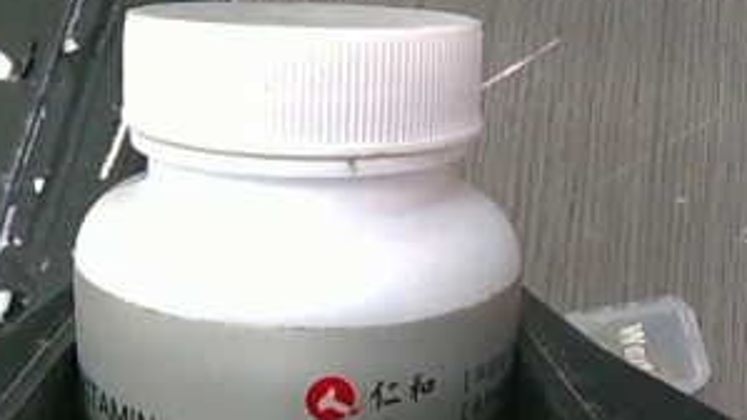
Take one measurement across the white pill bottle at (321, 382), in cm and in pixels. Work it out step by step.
Physical span ≈ 4.4 cm
Edges: (83, 382), (505, 382)
Span in pixels = 505 - 83 = 422 px
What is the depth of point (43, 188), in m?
0.367
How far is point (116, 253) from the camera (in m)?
0.099
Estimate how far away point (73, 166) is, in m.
0.370
